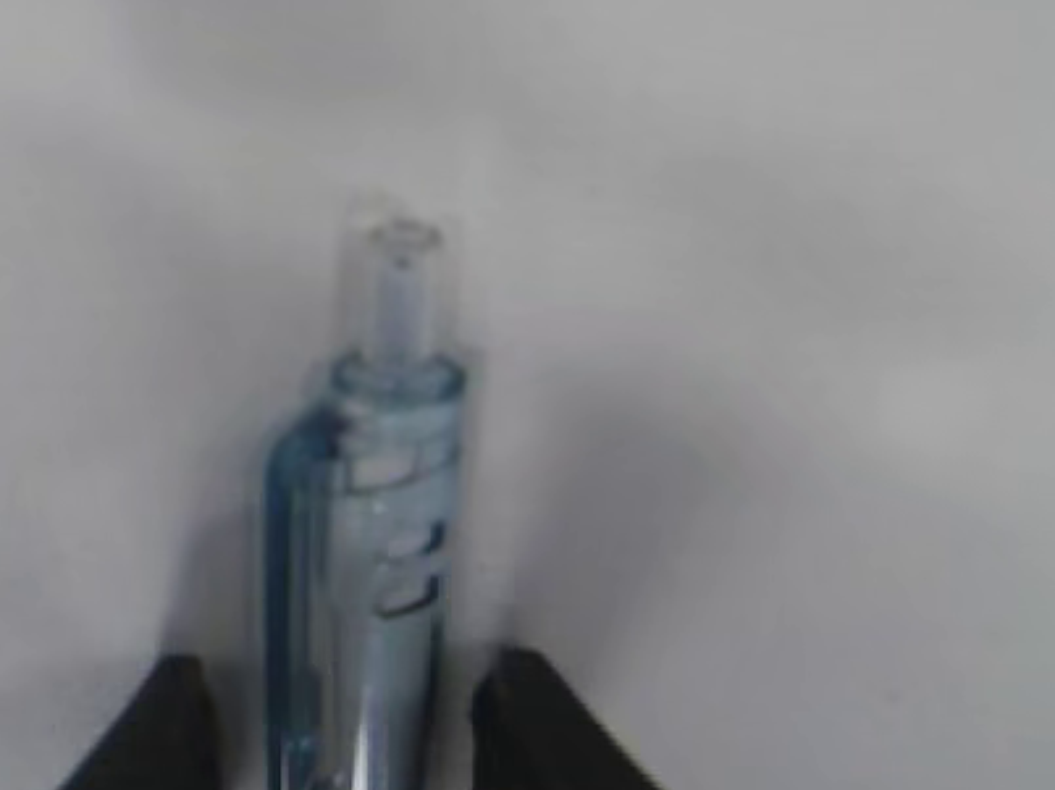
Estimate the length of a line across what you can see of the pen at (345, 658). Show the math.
True size ≈ 1.5 cm
Opposite edges: (267, 653), (437, 666)
Size in pixels = √((437 − 267)² + (666 − 653)²) = 170 px
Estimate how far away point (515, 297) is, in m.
0.10
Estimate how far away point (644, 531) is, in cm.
11.4
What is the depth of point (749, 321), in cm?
10.6
